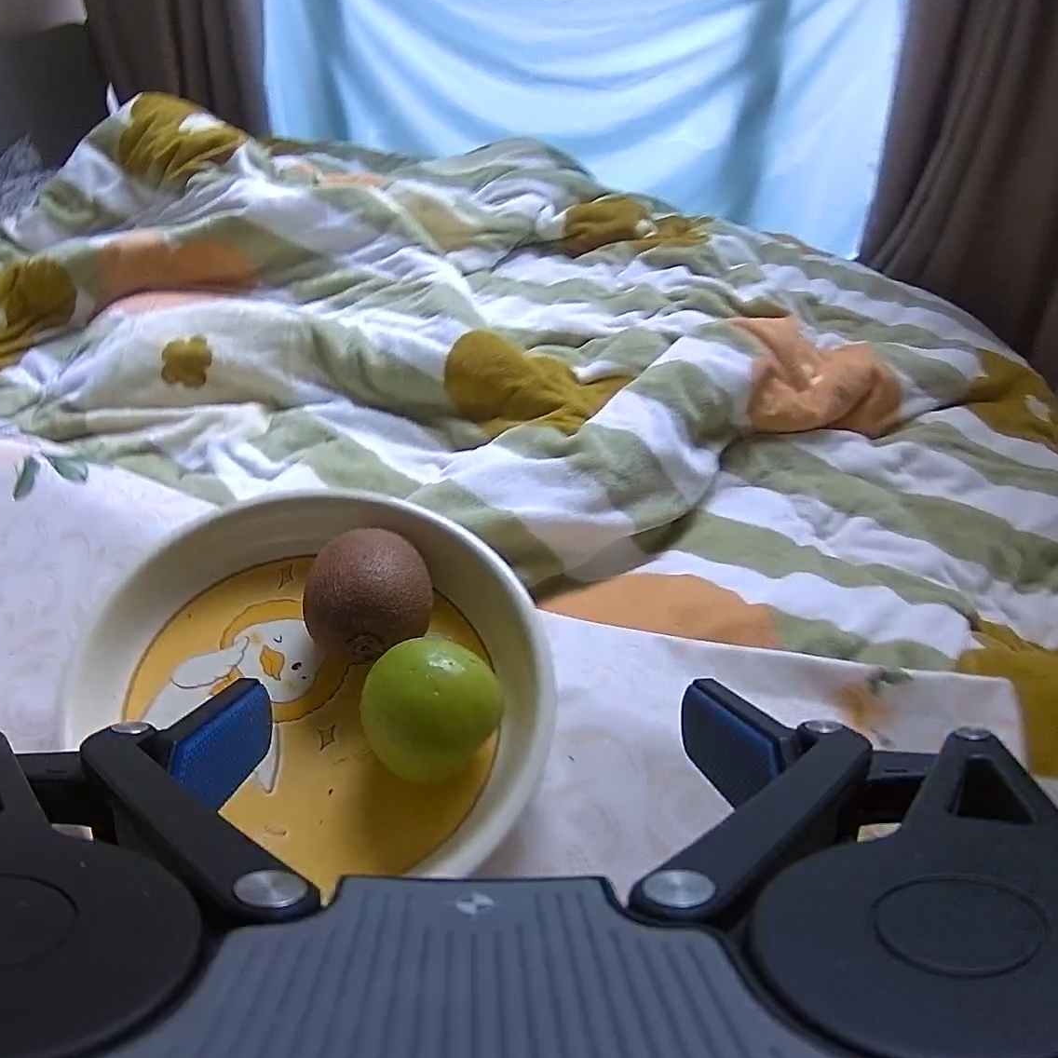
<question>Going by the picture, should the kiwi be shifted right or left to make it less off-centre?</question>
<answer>right</answer>
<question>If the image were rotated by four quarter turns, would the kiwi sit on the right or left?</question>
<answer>left</answer>
